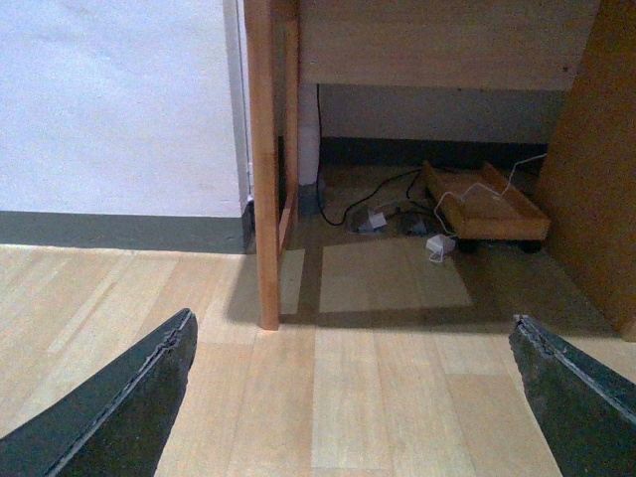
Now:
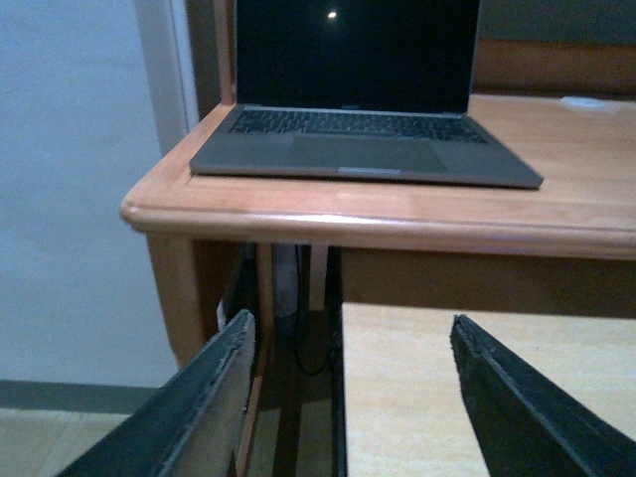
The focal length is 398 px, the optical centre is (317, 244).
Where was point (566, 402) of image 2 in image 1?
on the gripper
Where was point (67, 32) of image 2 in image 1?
out of view
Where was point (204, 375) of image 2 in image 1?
on the gripper
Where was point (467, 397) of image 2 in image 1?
on the gripper
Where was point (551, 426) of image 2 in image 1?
on the gripper
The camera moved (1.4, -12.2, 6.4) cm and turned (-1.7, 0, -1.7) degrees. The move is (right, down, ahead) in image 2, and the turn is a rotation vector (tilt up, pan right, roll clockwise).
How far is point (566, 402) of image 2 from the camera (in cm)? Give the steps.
In image 1: it moves with the camera, so can't triangulate
Depth by eye ≈ 6.9 cm
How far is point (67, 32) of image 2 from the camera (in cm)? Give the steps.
In image 1: out of view, so can't triangulate
Depth by eye ≈ 50.4 cm
